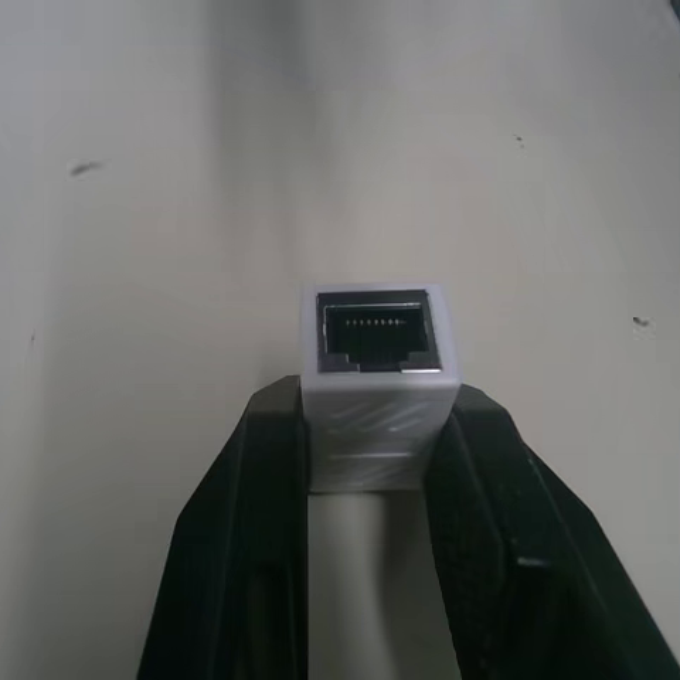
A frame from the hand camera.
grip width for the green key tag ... can't see any green key tag
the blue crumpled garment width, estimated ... not in frame
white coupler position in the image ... x=374, y=367
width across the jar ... not found
